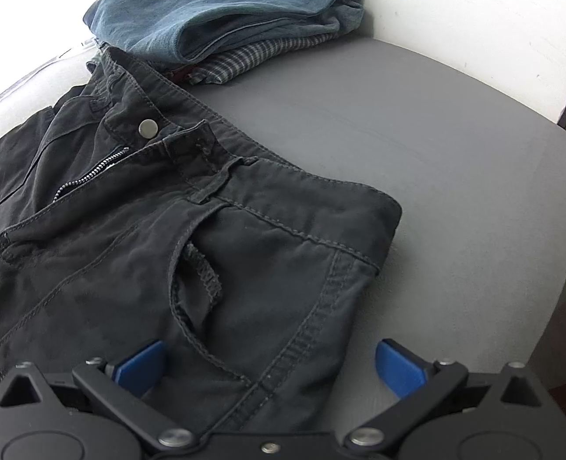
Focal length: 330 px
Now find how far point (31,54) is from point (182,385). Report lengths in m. approximately 0.648 m
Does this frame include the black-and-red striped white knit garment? no
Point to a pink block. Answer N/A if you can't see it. N/A
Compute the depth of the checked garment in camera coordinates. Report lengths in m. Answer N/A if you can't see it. approximately 0.328 m
